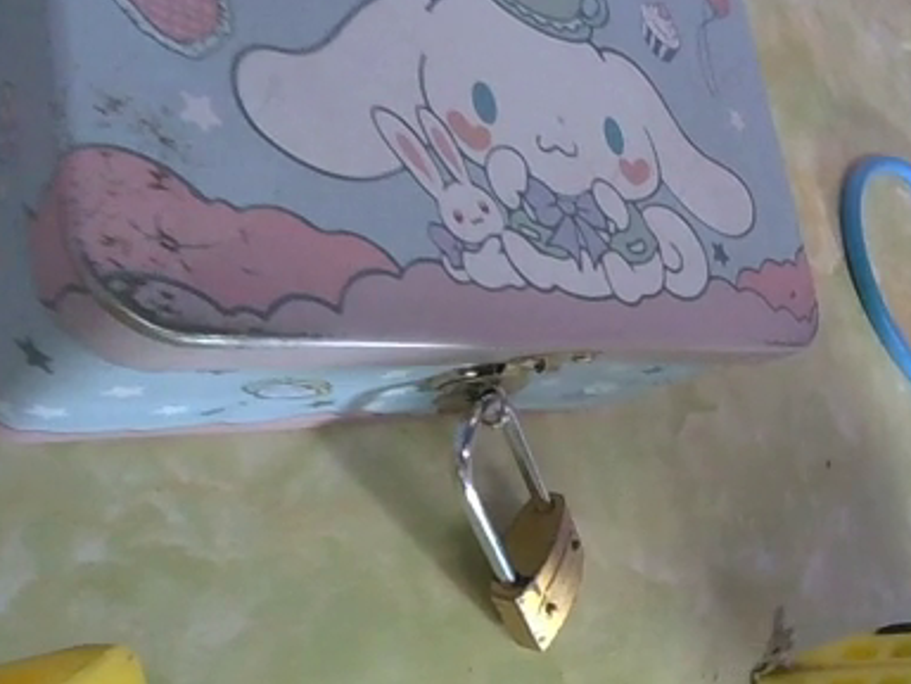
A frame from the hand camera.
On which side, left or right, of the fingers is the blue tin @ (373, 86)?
left
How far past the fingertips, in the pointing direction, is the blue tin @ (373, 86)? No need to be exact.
about 82 mm
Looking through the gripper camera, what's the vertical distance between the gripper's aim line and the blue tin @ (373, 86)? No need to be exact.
36 mm up
